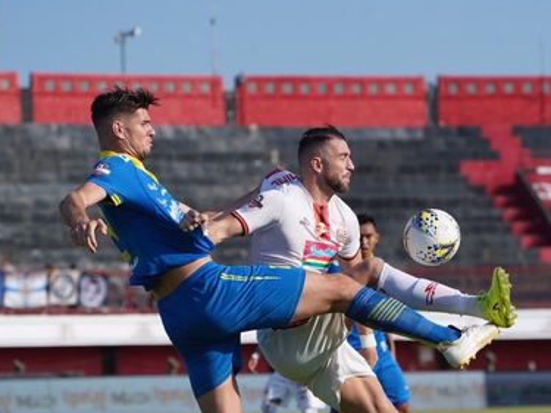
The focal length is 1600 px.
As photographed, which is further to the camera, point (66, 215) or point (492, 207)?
point (492, 207)

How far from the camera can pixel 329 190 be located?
373 inches

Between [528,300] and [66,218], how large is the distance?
3483 cm

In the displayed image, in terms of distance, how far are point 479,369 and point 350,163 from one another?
36.0 meters

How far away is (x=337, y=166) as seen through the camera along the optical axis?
942 centimetres

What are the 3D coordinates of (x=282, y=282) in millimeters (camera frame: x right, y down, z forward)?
(40, 419, 8770)

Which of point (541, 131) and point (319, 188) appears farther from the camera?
point (541, 131)

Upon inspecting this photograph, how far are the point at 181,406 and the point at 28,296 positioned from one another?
586 centimetres

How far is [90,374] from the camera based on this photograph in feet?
139

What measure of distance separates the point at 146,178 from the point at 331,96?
44.3 m

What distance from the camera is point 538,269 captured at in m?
43.0

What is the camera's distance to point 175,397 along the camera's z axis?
36.3m

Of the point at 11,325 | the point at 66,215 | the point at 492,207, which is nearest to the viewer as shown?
the point at 66,215

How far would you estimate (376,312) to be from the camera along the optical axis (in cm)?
878

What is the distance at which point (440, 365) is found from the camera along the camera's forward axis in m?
45.7

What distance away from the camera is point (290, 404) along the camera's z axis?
36645 millimetres

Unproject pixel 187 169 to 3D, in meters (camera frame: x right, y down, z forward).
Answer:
(-2.66, -1.11, 48.48)

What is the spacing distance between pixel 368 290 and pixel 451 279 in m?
32.4

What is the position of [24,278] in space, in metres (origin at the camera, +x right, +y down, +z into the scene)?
(-6.22, 1.79, 39.87)

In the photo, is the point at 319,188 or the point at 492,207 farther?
the point at 492,207

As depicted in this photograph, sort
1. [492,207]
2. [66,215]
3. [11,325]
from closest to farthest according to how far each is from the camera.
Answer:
[66,215] → [11,325] → [492,207]

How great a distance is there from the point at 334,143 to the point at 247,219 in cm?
79

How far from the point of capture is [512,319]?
920 cm
